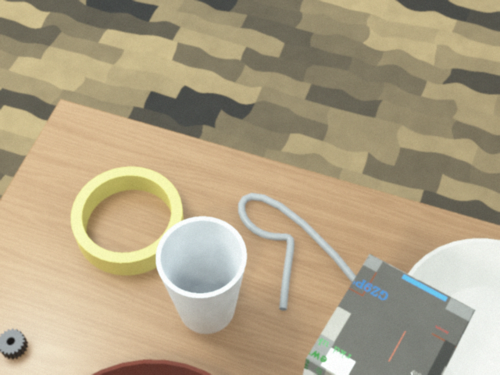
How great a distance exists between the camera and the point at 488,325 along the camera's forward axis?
64.6 centimetres

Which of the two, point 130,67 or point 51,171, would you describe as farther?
point 130,67

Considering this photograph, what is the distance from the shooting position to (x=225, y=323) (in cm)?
64.1

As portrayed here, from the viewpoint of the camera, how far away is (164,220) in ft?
2.302

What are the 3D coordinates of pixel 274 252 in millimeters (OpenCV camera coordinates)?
(21, 56, 685)

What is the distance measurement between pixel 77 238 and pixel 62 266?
1.26 inches

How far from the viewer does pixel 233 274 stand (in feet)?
2.051

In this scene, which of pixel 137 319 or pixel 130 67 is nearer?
pixel 137 319

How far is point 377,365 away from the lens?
0.423m

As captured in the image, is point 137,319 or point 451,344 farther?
point 137,319

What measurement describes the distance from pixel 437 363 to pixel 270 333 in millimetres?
239

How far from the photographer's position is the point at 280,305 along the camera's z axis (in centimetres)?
65.4

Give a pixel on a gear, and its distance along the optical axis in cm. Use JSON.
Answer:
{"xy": [15, 348], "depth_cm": 62.7}

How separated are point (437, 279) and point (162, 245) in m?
0.233

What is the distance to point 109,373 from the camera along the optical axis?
577mm

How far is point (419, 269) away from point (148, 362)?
231 millimetres

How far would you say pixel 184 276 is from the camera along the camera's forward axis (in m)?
0.642

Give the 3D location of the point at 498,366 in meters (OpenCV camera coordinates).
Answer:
(0.195, 0.141, 0.628)
